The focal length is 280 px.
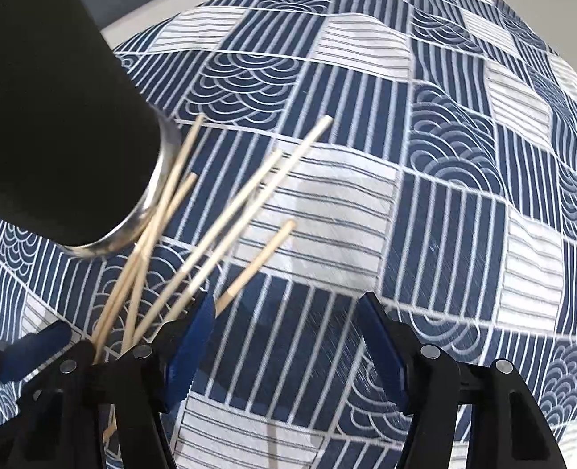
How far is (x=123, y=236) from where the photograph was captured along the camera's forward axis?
0.441ft

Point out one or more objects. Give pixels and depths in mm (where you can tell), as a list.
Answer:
- cloth-covered table [463, 156]: 144 mm
- cup [18, 89]
- chopsticks [221, 251]: 135 mm

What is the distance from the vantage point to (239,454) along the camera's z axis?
0.107 metres

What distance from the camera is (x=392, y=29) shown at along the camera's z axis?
17.6cm

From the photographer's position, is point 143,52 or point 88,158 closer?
point 88,158

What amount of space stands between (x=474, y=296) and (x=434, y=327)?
3.0 cm

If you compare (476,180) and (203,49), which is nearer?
(476,180)

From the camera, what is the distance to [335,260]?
0.432ft

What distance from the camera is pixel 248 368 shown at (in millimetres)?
120

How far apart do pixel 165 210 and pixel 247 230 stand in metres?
0.049

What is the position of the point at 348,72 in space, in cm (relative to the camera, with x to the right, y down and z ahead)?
(4.2, -11.2, 16.4)

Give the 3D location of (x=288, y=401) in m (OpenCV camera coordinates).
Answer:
(0.000, 0.080, 0.115)

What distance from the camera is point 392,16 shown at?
0.595 ft

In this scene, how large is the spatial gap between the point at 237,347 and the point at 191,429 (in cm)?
5.7

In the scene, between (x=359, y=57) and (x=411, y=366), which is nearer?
(x=411, y=366)

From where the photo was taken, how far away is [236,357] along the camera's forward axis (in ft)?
0.400

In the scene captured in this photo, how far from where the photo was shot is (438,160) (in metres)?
0.144

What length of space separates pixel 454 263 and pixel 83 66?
0.195m
